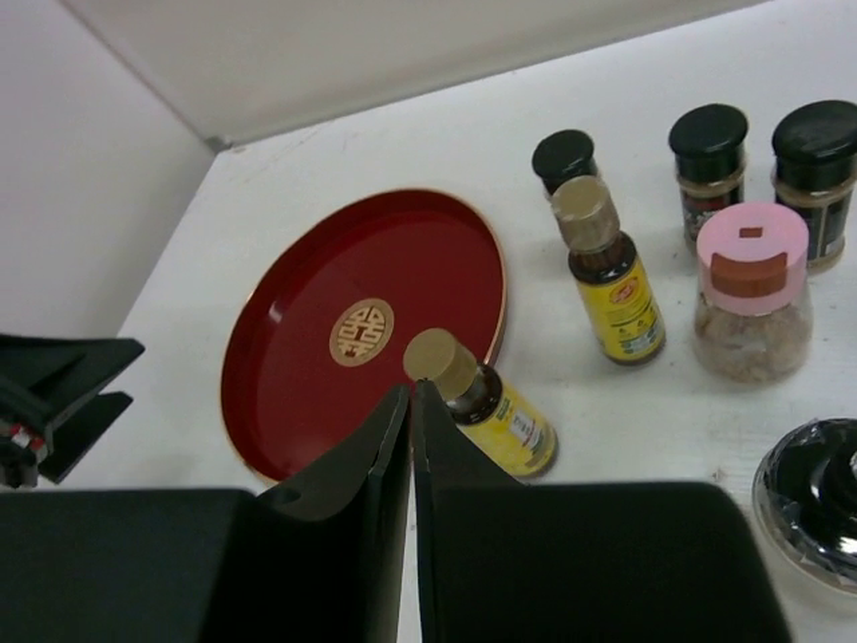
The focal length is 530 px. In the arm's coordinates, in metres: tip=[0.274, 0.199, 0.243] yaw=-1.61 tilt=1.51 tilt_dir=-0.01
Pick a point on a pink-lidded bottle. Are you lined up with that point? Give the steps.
Pink-lidded bottle: at (754, 308)
Spot straight below the gripper: (601, 554)
Offset right in the picture ≈ 0.112 m
Offset up in the picture ≈ 0.084 m
Picture right, in the arm's axes = (cos(yaw), sin(yaw)) = (cos(-1.61), sin(-1.61)) = (-0.039, -0.999)
Picture up, in the arm's axes = (-sin(yaw), cos(yaw)) = (0.999, -0.039)
Move = offset right × picture right + offset up × picture up = 0.112 × (-0.039, -0.999) + 0.084 × (0.999, -0.039) = (0.080, -0.115) m
Target = tip + move = (0.274, 0.199) + (0.080, -0.115) = (0.354, 0.084) m
Length of the move = √(0.080² + (-0.115)²) = 0.140 m
Lined up (within 0.02 m)? 0.140 ≥ 0.02, so no
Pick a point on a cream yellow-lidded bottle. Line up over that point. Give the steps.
Cream yellow-lidded bottle: at (492, 414)
Spot straight below the gripper: (601, 554)
Offset right in the picture ≈ -0.023 m
Offset up in the picture ≈ 0.053 m
Picture right, in the arm's axes = (cos(yaw), sin(yaw)) = (cos(-1.61), sin(-1.61)) = (-0.039, -0.999)
Picture up, in the arm's axes = (-sin(yaw), cos(yaw)) = (0.999, -0.039)
Move = offset right × picture right + offset up × picture up = -0.023 × (-0.039, -0.999) + 0.053 × (0.999, -0.039) = (0.054, 0.021) m
Target = tip + move = (0.274, 0.199) + (0.054, 0.021) = (0.328, 0.220) m
Length of the move = √(0.054² + 0.021²) = 0.058 m
Lined up to begin with (within 0.02 m)? 0.058 ≥ 0.02, so no
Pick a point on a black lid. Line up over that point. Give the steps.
Black lid: at (706, 139)
Spot straight below the gripper: (601, 554)
Offset right in the picture ≈ 0.121 m
Offset up in the picture ≈ 0.183 m
Picture right, in the arm's axes = (cos(yaw), sin(yaw)) = (cos(-1.61), sin(-1.61)) = (-0.039, -0.999)
Picture up, in the arm's axes = (-sin(yaw), cos(yaw)) = (0.999, -0.039)
Move = offset right × picture right + offset up × picture up = 0.121 × (-0.039, -0.999) + 0.183 × (0.999, -0.039) = (0.178, -0.128) m
Target = tip + move = (0.274, 0.199) + (0.178, -0.128) = (0.452, 0.071) m
Length of the move = √(0.178² + (-0.128)²) = 0.219 m
Lined up to begin with (within 0.02 m)? 0.219 ≥ 0.02, so no
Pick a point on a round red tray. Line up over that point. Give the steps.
Round red tray: at (406, 261)
Spot straight below the gripper: (601, 554)
Offset right in the picture ≈ -0.129 m
Offset up in the picture ≈ 0.277 m
Picture right, in the arm's axes = (cos(yaw), sin(yaw)) = (cos(-1.61), sin(-1.61)) = (-0.039, -0.999)
Picture up, in the arm's axes = (-sin(yaw), cos(yaw)) = (0.999, -0.039)
Move = offset right × picture right + offset up × picture up = -0.129 × (-0.039, -0.999) + 0.277 × (0.999, -0.039) = (0.282, 0.118) m
Target = tip + move = (0.274, 0.199) + (0.282, 0.118) = (0.556, 0.317) m
Length of the move = √(0.282² + 0.118²) = 0.306 m
Lined up to begin with (within 0.02 m)? 0.306 ≥ 0.02, so no
